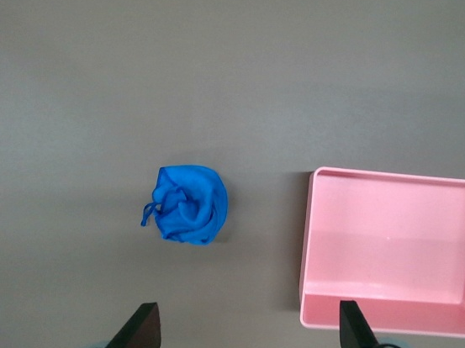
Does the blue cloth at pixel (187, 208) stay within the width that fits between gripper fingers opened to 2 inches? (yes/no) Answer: no
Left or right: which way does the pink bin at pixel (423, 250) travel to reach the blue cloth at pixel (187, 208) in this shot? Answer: left
